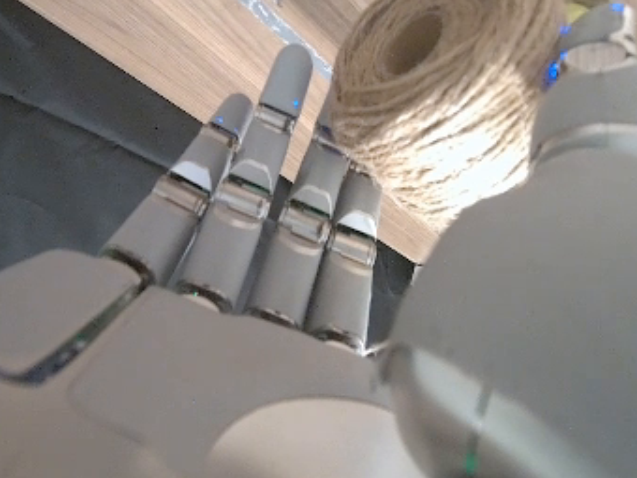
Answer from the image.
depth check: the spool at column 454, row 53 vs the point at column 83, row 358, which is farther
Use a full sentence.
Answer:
Of the spool at column 454, row 53 and the point at column 83, row 358, the one with the larger depth is the spool at column 454, row 53.
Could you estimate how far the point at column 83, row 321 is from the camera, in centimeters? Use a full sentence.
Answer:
The camera depth at the point at column 83, row 321 is 6.4 cm.
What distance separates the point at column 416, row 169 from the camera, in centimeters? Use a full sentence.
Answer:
The camera depth at the point at column 416, row 169 is 11.5 cm.
